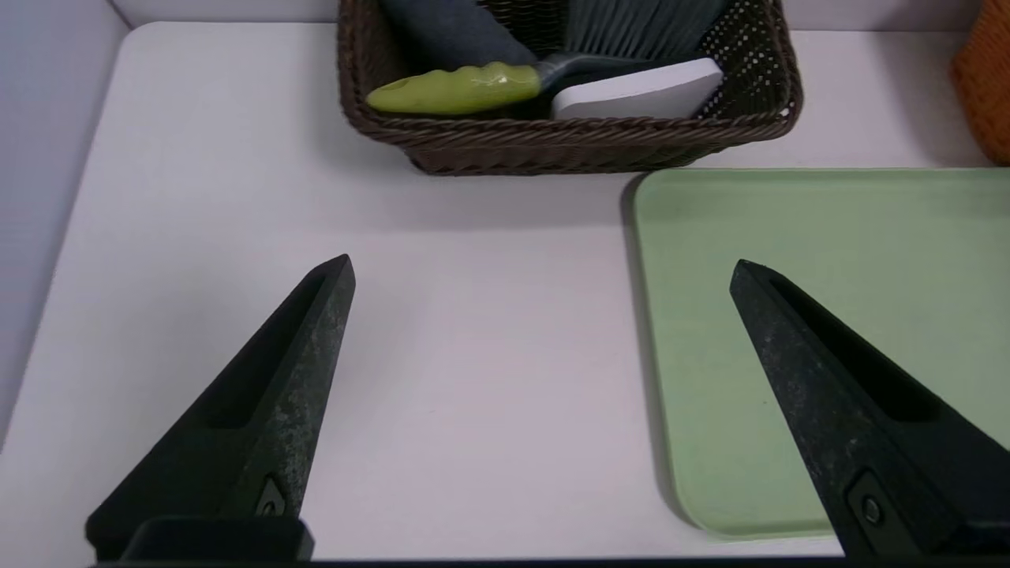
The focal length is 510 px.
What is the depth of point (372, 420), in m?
0.337
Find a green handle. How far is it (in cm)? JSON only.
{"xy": [454, 89], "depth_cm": 31.7}
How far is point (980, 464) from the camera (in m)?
0.068
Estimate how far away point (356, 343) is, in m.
0.356
